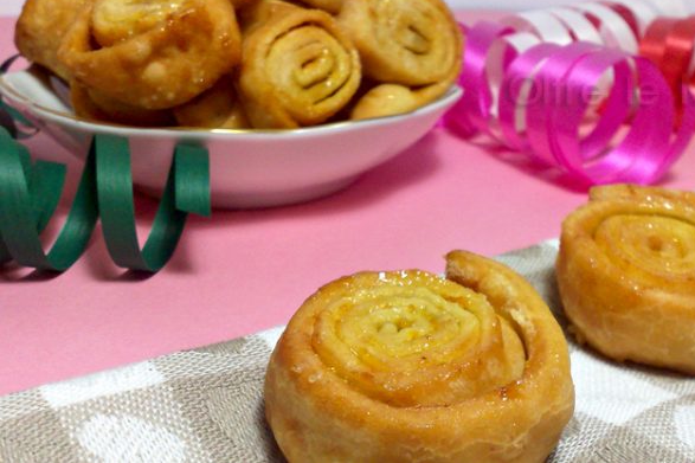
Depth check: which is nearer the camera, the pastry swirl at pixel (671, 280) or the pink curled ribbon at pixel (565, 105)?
The pastry swirl
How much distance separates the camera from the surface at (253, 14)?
395 mm
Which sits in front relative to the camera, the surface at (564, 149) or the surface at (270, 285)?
The surface at (270, 285)
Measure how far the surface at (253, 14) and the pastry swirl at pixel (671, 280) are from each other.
143 mm
